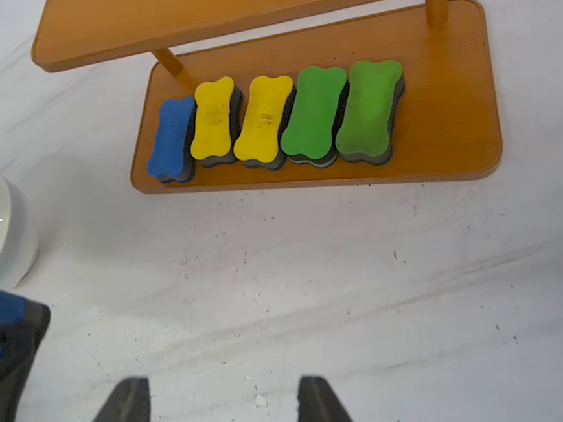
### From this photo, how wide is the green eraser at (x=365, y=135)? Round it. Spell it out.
Three centimetres.

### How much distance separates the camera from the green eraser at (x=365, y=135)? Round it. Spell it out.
Thirty centimetres.

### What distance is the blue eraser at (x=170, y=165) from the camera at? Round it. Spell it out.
Thirty-seven centimetres.

